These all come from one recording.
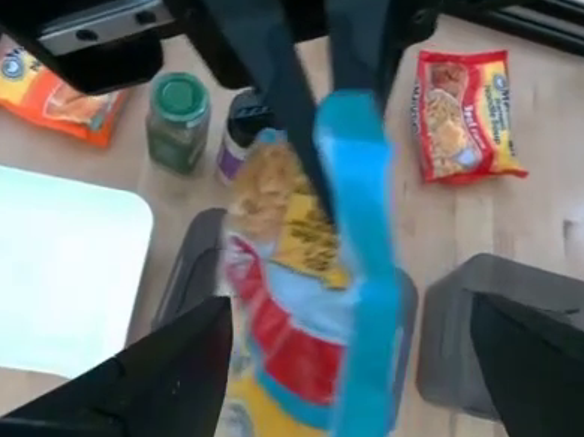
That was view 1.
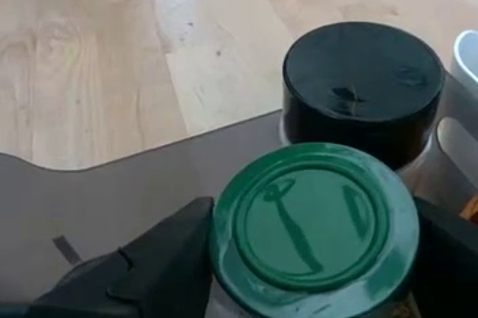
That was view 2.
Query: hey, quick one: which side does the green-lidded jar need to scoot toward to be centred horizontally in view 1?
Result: Right
